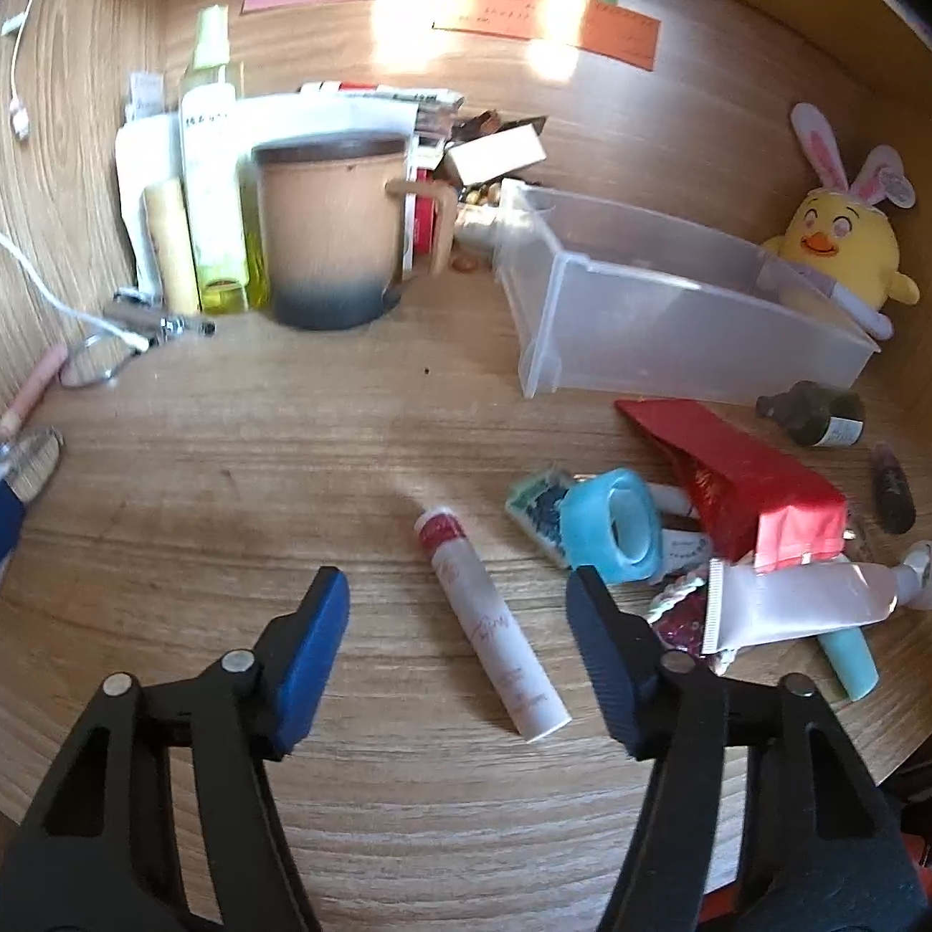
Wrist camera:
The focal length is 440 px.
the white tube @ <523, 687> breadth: 15 mm
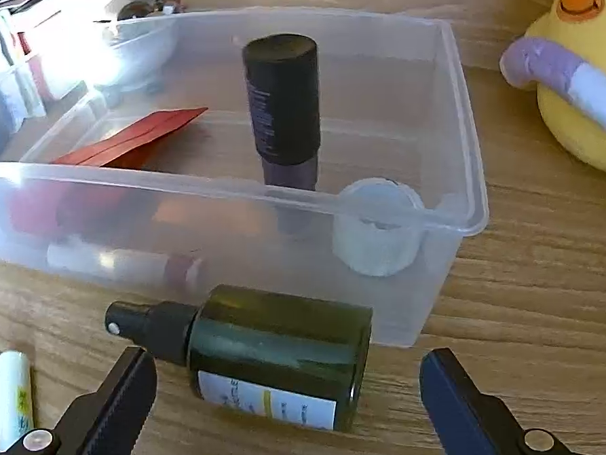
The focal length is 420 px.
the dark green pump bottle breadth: 38 mm
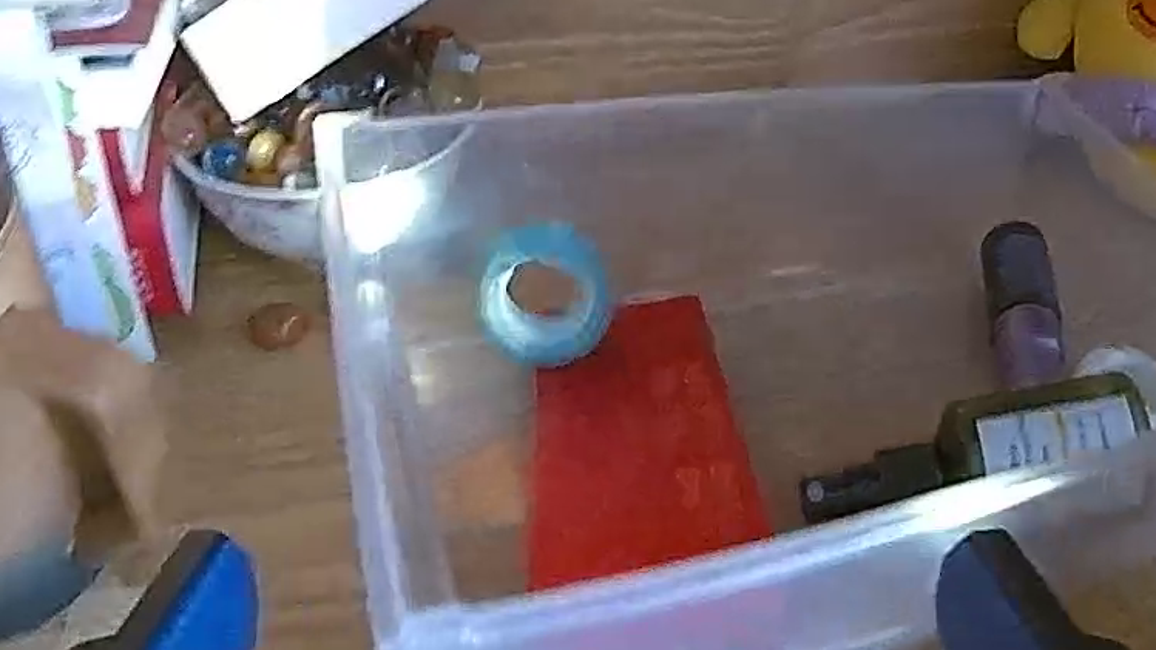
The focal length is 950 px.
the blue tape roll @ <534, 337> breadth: 37 mm
